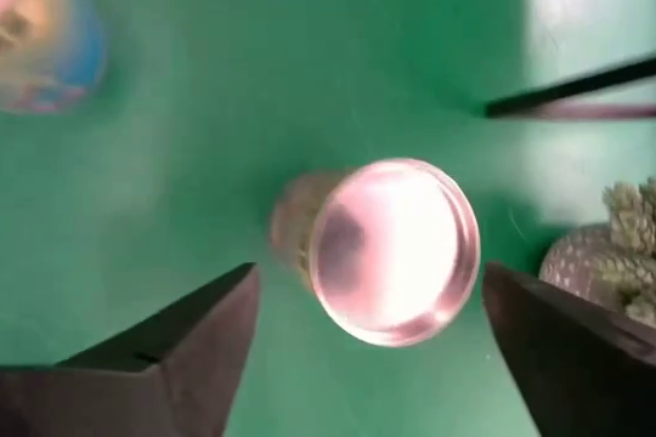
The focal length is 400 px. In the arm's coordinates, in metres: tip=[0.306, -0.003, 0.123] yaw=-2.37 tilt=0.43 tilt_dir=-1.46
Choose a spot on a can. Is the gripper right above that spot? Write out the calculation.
Can: pixel (375, 232)
Where the gripper would land: (346, 266)
Error right in the picture ≈ 0.011 m
Error up in the picture ≈ 0.013 m
Picture right, in the arm's axes = (cos(yaw), sin(yaw)) = (cos(-2.37), sin(-2.37)) = (-0.717, -0.697)
Picture up, in the arm's axes = (-sin(yaw), cos(yaw)) = (0.697, -0.717)
Move = error right × picture right + error up × picture up = 0.011 × (-0.717, -0.697) + 0.013 × (0.697, -0.717) = (0.001, -0.017) m
Goal = tip + move = (0.306, -0.003) + (0.001, -0.017) = (0.307, -0.020) m
Distance to move = √(0.001² + (-0.017)²) = 0.017 m
Lined up (within 0.02 m)? 0.017 < 0.02, so yes
